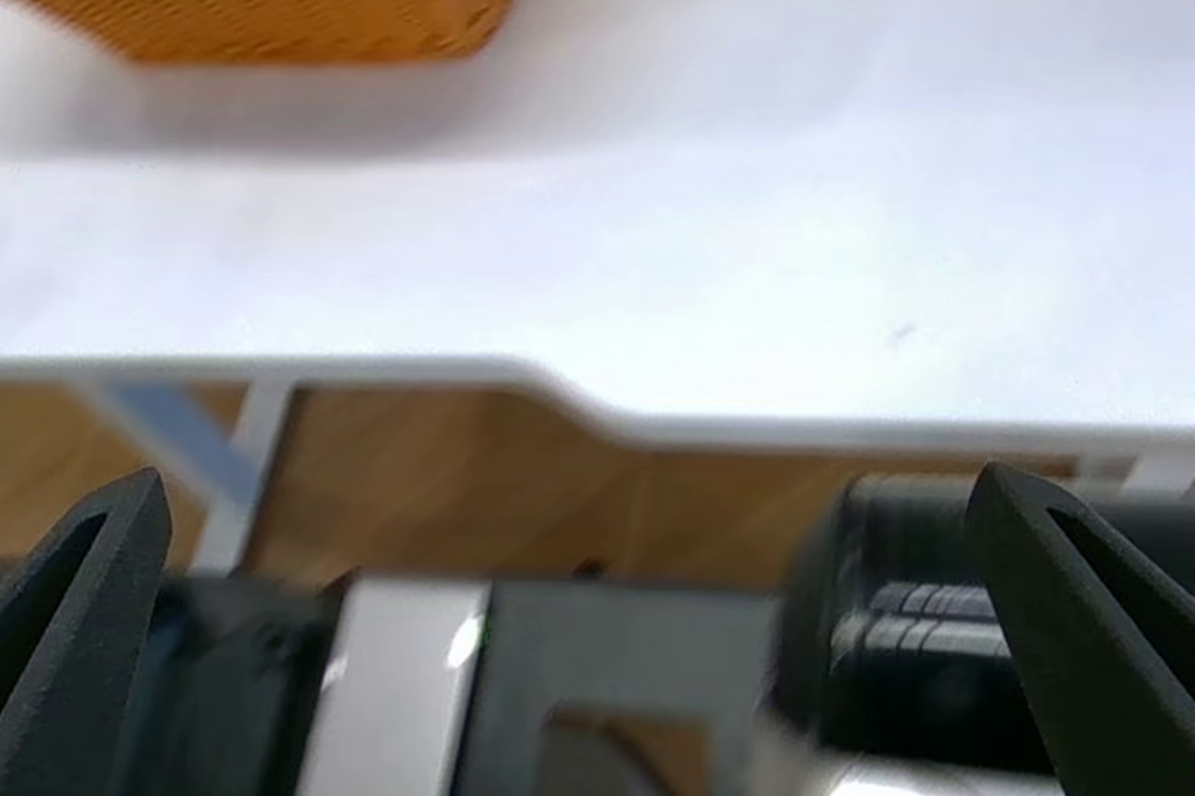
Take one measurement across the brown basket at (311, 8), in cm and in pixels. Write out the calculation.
True size ≈ 24.0 cm
Edge pixels: (39, 8), (508, 8)
Size in the image = 508 − 39 = 469 px
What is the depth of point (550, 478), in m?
1.262
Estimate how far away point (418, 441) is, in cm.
134.3
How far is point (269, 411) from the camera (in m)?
1.389
